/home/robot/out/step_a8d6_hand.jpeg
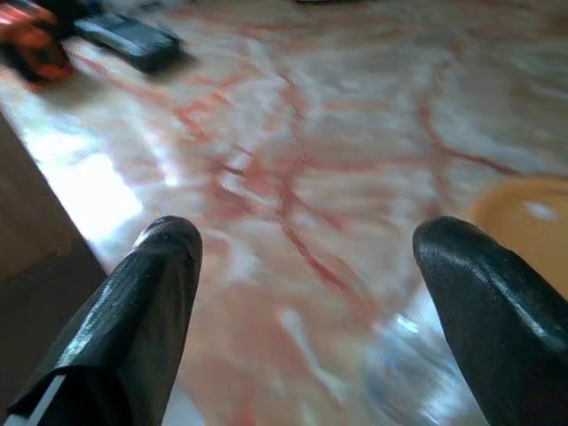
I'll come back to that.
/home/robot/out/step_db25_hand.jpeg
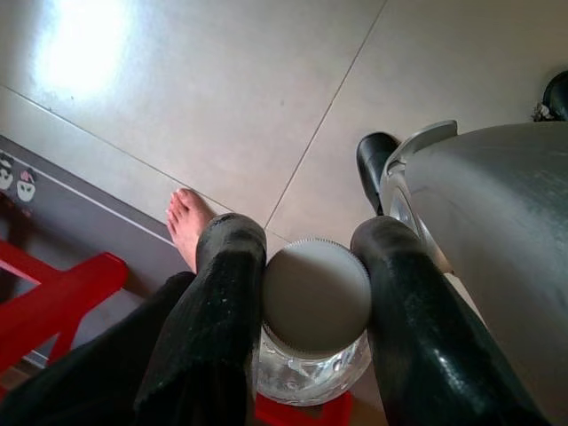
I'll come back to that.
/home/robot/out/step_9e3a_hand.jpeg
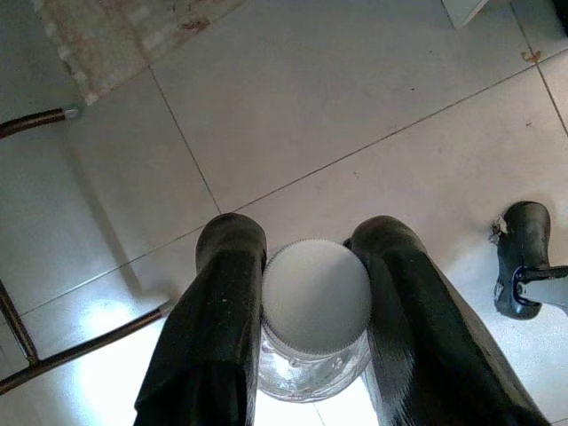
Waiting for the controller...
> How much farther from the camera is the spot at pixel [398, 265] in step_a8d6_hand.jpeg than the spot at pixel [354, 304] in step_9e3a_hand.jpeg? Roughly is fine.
217 millimeters
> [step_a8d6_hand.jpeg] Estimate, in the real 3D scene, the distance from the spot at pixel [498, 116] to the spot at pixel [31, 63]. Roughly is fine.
about 642 millimeters
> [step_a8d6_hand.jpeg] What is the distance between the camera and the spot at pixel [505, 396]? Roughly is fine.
about 67 millimeters
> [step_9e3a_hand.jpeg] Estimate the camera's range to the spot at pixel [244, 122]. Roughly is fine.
about 653 millimeters
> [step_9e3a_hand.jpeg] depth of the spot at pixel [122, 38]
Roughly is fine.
about 668 millimeters
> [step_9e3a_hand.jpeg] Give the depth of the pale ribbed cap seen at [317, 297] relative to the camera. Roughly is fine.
about 80 millimeters
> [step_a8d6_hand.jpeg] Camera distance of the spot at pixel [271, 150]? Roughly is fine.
about 406 millimeters
